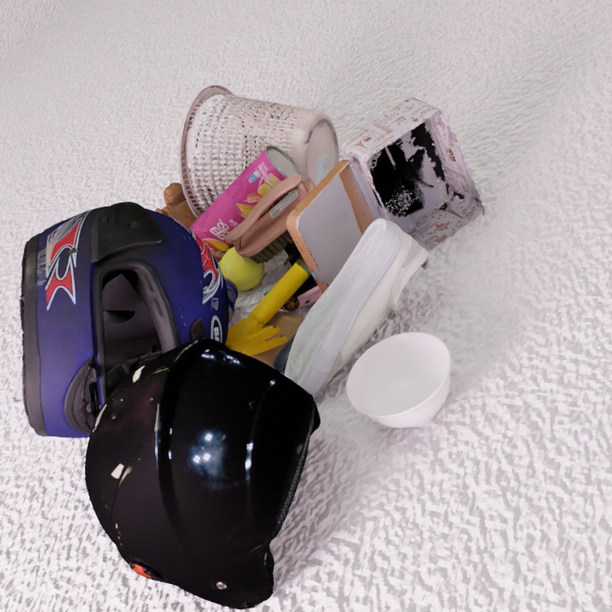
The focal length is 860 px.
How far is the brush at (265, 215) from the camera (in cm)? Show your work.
Edge pixels: (311, 181), (241, 256)
Actual size across the line of sight ≈ 14.2 cm
Apparent size = sqrt((311 - 241)^2 + (256 - 181)^2) = 103 px
Depth = focal length * actual size / apparent size = 860 * 14.2 / 103 = 118.6 cm
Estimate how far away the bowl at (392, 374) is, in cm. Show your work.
Edge pixels: (346, 380), (450, 380)
Actual size across the line of sight ≈ 11.2 cm
Apparent size = 450 - 346 = 104 px
Depth = focal length * actual size / apparent size = 860 * 11.2 / 104 = 92.6 cm
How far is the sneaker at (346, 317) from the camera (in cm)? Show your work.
Edge pixels: (406, 233), (299, 386)
Actual size across the line of sight ≈ 22.6 cm
Apparent size = sqrt((406 - 299)^2 + (386 - 233)^2) = 187 px
Depth = focal length * actual size / apparent size = 860 * 22.6 / 187 = 103.9 cm
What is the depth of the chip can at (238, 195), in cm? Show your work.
Edge pixels: (287, 155), (204, 243)
Actual size across the line of sight ≈ 17.7 cm
Apparent size = sqrt((287 - 204)^2 + (243 - 155)^2) = 121 px
Depth = focal length * actual size / apparent size = 860 * 17.7 / 121 = 125.8 cm
